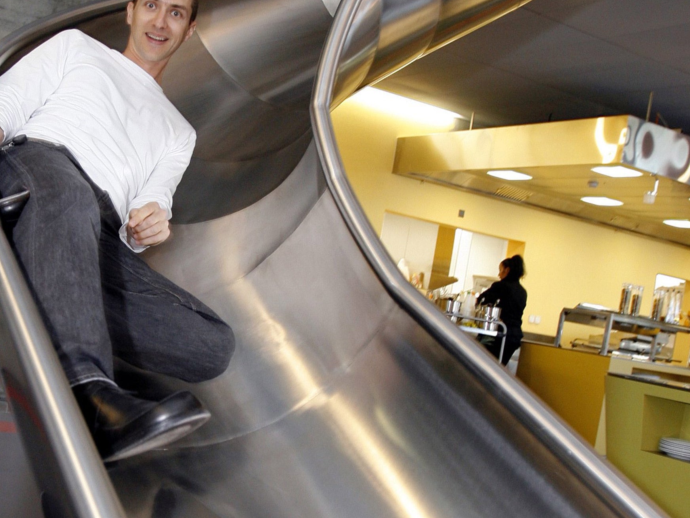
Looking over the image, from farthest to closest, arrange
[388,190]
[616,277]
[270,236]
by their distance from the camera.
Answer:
[616,277], [388,190], [270,236]

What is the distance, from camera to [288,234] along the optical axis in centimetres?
243

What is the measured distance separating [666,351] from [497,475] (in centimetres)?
579

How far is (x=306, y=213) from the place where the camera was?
2393 mm

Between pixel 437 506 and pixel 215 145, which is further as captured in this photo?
pixel 215 145

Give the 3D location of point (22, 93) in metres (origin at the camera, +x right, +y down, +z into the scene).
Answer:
(-0.73, -0.38, 1.65)

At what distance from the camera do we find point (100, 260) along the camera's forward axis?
5.62 ft

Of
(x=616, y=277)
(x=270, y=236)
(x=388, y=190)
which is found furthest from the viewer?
(x=616, y=277)

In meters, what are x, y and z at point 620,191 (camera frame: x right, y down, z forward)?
(2.49, -0.61, 6.73)

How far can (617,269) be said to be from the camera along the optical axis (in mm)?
9525

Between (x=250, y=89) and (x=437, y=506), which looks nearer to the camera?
(x=437, y=506)

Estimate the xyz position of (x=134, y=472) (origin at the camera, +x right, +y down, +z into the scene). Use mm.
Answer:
(-454, 463, 1581)

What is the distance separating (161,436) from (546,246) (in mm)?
8164

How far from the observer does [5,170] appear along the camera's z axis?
1510 millimetres

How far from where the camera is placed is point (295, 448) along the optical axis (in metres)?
1.80

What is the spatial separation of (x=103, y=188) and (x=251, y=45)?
1329 mm

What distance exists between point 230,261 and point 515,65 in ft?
13.7

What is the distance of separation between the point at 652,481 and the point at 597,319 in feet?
9.77

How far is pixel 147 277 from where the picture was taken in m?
1.77

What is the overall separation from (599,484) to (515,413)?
0.64 ft

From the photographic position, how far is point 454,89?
6.97m

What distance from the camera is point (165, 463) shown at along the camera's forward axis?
1687mm

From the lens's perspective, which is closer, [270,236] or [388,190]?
[270,236]
